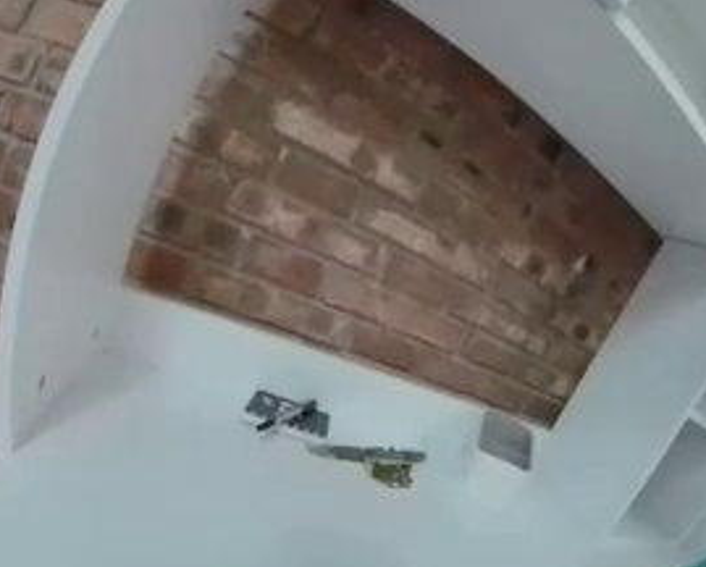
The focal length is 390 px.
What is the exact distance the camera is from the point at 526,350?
0.69 m

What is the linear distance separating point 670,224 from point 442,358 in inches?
17.65

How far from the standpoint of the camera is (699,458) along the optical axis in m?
0.51

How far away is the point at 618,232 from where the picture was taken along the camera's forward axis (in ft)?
2.17

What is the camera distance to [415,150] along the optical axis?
60.5 centimetres

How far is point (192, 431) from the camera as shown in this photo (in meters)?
0.42

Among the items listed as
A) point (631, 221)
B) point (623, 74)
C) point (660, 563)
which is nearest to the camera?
point (623, 74)

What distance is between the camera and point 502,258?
65.1cm

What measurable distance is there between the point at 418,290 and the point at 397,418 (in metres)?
0.20

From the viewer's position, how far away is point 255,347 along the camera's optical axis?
554mm

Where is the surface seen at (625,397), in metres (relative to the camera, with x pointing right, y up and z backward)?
(0.409, -0.157, -0.501)

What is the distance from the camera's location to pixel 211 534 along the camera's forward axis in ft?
0.97

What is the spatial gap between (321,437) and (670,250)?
2.042 ft

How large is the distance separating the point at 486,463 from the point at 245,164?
0.51 metres

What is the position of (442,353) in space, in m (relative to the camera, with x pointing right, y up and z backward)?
(0.144, -0.113, -0.672)

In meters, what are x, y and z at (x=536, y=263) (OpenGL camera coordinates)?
(0.302, 0.048, -0.659)

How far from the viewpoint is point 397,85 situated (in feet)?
1.91

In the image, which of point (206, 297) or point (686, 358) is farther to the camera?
point (206, 297)

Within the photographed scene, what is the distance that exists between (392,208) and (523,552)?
503 millimetres

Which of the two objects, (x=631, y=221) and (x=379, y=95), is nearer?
(x=379, y=95)

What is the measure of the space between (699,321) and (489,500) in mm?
417

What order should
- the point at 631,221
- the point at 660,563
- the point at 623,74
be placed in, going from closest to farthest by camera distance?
1. the point at 623,74
2. the point at 660,563
3. the point at 631,221
